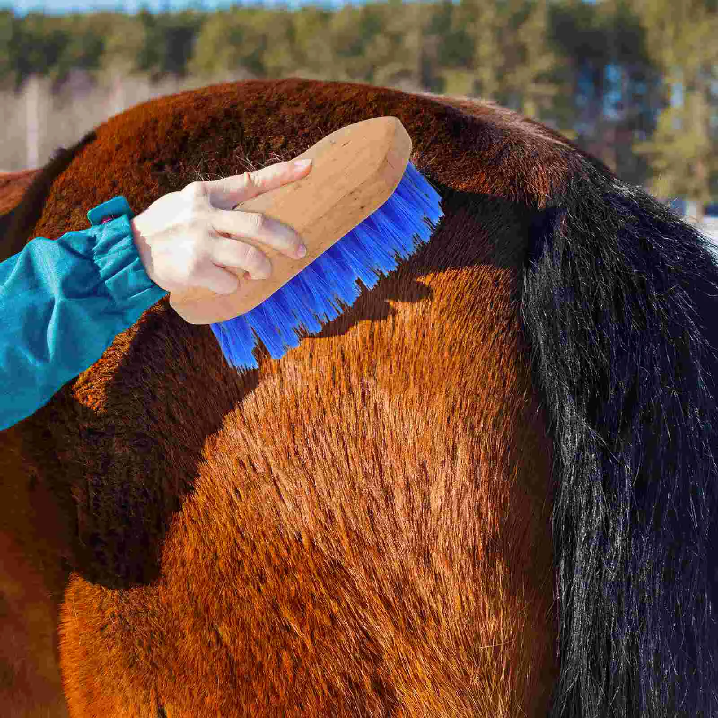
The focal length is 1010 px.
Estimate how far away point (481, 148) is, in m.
0.917
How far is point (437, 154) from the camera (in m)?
0.902
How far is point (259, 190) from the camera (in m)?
0.788
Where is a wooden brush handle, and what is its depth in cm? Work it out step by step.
Position in the image: (316, 210)
Edge pixels: (191, 321), (402, 125)
Size in pixels = √((402 − 191)² + (321 − 125)²) = 288 px
Physical size ≈ 22.5 cm
Distance = focal length × physical size ÷ size in pixels = 1010 × 22.5 ÷ 288 = 78.9 cm
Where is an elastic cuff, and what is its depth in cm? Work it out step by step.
Position in the image: (123, 268)
Edge pixels: (98, 207), (142, 311)
Size in pixels = √((142 − 98)² + (311 − 207)²) = 113 px
Physical size ≈ 8.4 cm
Distance = focal length × physical size ÷ size in pixels = 1010 × 8.4 ÷ 113 = 75.1 cm
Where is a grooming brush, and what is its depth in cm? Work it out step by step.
Position in the image: (335, 235)
Edge pixels: (223, 352), (411, 141)
Size in pixels = √((411 − 223)² + (352 − 141)²) = 283 px
Physical size ≈ 22.6 cm
Distance = focal length × physical size ÷ size in pixels = 1010 × 22.6 ÷ 283 = 80.7 cm
